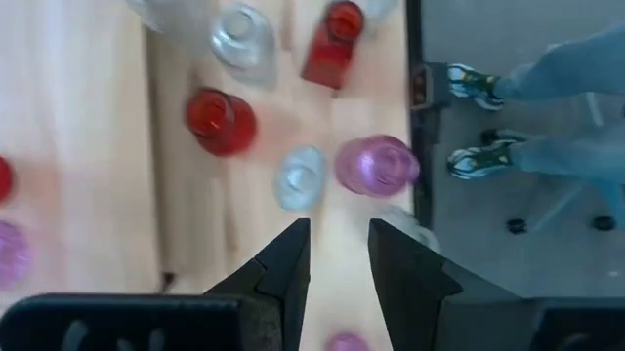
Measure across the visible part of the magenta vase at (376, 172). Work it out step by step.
Actual span ≈ 6.1 cm
Edges: (376, 135), (376, 197)
Apparent span = 197 − 135 = 62 px
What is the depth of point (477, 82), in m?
1.206
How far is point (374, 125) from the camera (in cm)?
38.5
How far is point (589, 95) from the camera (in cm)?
127.1
